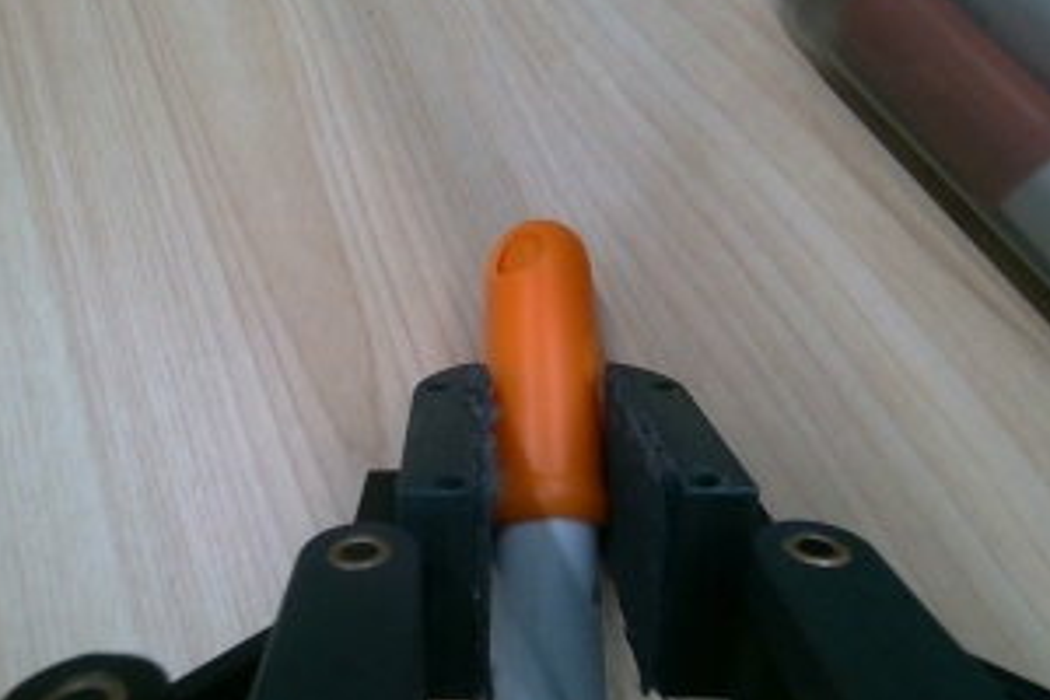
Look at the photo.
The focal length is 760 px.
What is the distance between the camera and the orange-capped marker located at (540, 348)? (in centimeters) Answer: 9
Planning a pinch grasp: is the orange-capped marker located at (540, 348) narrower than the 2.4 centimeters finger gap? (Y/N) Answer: Y
